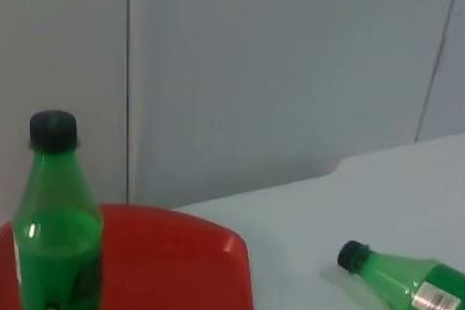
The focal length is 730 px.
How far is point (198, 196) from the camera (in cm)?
85.7
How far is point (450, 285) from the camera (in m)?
0.616
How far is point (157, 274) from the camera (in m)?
0.708
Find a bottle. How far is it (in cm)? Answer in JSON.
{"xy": [59, 218], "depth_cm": 47.3}
